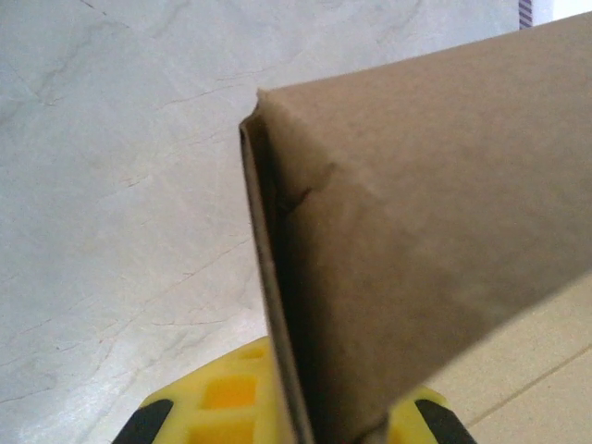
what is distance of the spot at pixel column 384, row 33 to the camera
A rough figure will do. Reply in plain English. 38 cm, roughly.
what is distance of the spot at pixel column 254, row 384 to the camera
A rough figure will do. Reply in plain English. 7 cm, roughly.
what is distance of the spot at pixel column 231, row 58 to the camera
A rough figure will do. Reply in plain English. 28 cm, roughly.
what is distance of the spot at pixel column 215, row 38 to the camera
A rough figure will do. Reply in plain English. 28 cm, roughly.
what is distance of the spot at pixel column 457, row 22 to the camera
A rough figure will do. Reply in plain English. 45 cm, roughly.
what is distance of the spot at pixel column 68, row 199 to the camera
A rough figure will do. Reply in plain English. 23 cm, roughly.
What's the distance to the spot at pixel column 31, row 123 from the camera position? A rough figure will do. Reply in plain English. 22 cm or so.
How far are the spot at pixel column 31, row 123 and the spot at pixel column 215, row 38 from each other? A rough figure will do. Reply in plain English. About 14 cm, straight-line.
